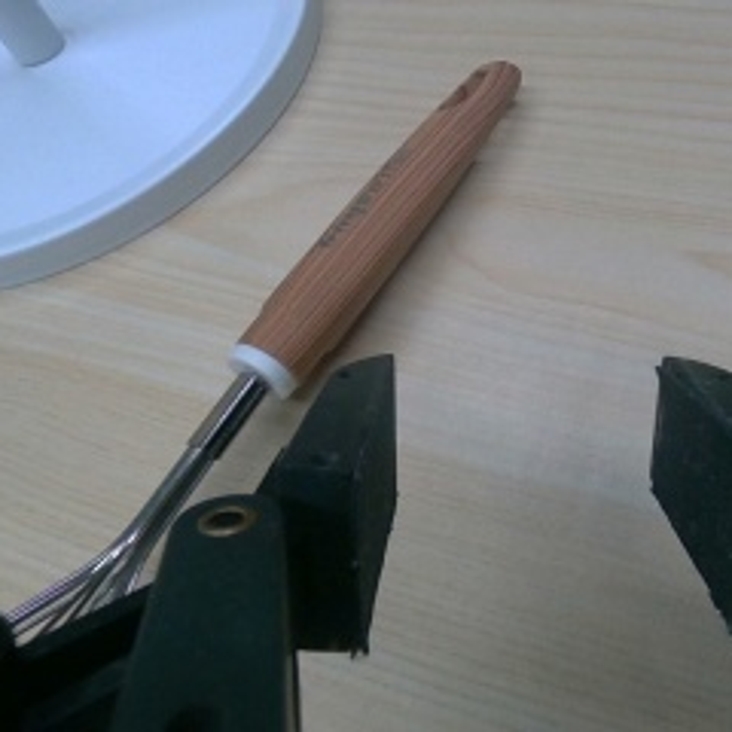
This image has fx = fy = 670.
Using the white stand at (x=19, y=147) as the anchor, say whether the handle at (x=315, y=306) is right or left of it in the image.
Right.
In terms of width, is the handle at (x=315, y=306) larger than 0.007 m? True or false?
True.
To get the handle at (x=315, y=306) to the white stand at (x=19, y=147), which way does it have to go in the frame: down or up?
Up.
